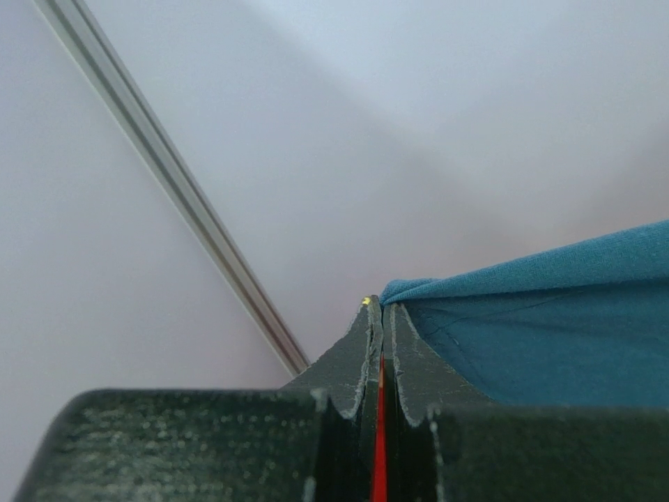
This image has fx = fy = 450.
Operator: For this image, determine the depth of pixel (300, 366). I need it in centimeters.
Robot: 85.4
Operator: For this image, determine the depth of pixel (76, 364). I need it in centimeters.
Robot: 45.7
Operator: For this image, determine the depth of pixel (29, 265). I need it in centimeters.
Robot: 43.7
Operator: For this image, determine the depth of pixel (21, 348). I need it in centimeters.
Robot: 41.7
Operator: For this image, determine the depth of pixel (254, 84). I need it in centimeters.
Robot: 55.4
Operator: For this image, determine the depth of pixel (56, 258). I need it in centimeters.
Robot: 46.0
